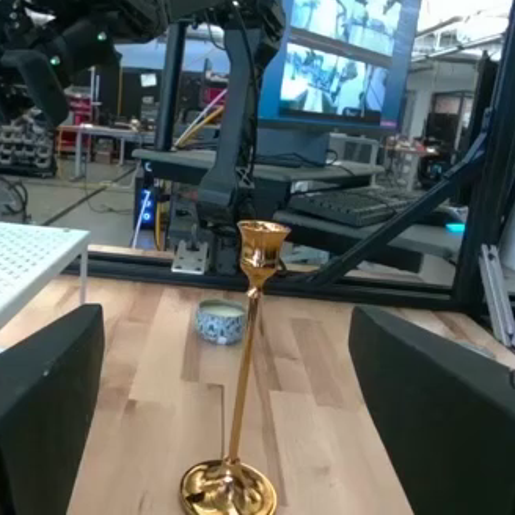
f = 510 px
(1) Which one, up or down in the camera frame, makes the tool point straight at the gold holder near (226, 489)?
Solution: down
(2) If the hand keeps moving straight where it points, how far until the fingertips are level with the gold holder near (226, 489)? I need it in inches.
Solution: 7 inches
